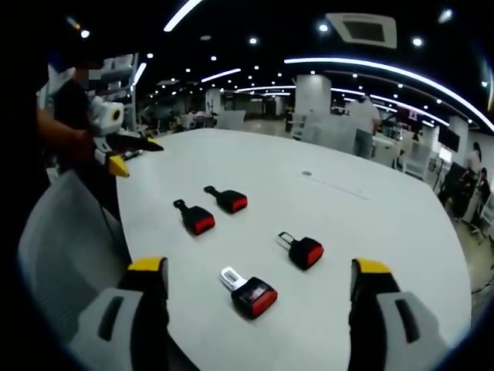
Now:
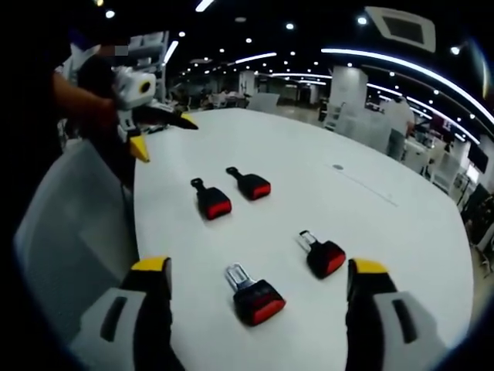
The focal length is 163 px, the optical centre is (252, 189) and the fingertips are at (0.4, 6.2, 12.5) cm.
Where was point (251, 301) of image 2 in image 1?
[248, 297]
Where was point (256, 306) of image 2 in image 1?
[253, 300]
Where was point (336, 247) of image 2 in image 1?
[312, 242]
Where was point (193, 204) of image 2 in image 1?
[179, 223]
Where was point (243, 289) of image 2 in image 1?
[238, 288]
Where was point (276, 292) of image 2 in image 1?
[268, 285]
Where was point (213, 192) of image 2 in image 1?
[196, 210]
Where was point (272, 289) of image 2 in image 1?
[263, 284]
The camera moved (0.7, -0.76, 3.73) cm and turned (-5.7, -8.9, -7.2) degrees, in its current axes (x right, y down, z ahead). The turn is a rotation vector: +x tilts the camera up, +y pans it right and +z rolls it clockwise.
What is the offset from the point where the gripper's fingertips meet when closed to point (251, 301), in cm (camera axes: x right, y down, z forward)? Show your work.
Match in image 1: (248, 297)
Lens distortion: too large to triangulate
Depth by eye ≈ 15.0 cm
Right of the camera ≈ -0.1 cm
Down from the camera ≈ 12.4 cm
From the fingertips = (right, down, depth) - fingertips = (-0.1, 12.4, 15.0) - (0.4, 6.2, 12.5) = (-0.5, 6.2, 2.5) cm
Between the fingers? no
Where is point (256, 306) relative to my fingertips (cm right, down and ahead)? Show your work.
Match in image 1: (253, 300)
Lens distortion: too large to triangulate
Depth by eye ≈ 14.5 cm
Right of the camera ≈ 0.5 cm
Down from the camera ≈ 12.8 cm
From the fingertips = (right, down, depth) - fingertips = (0.5, 12.8, 14.5) - (0.4, 6.2, 12.5) = (0.1, 6.6, 2.0) cm
Between the fingers? no
